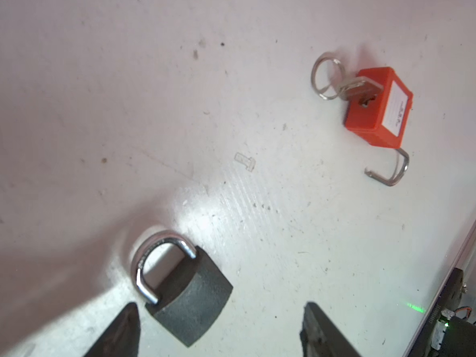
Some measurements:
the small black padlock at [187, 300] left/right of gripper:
Left
